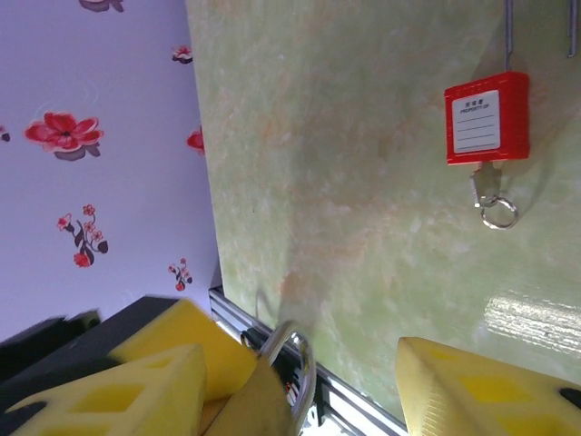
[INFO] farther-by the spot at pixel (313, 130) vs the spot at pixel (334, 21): 5.2cm
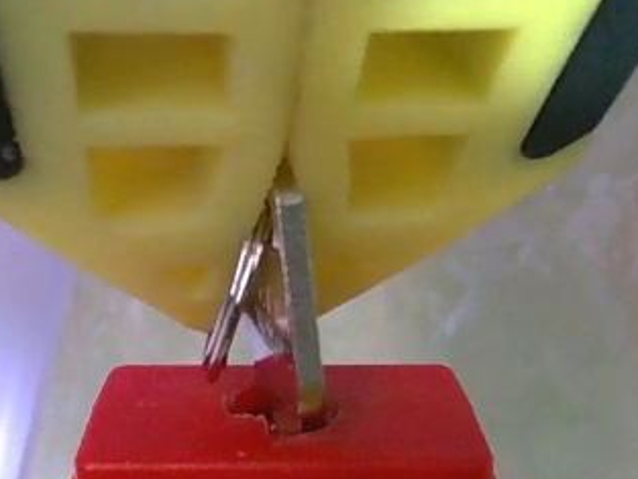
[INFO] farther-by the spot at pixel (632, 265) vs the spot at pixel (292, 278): 15.2cm
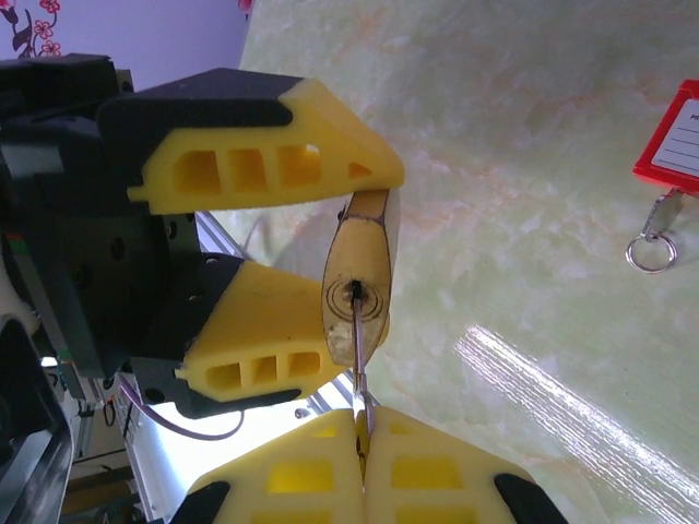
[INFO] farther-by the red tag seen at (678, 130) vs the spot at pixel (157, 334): 6.2cm
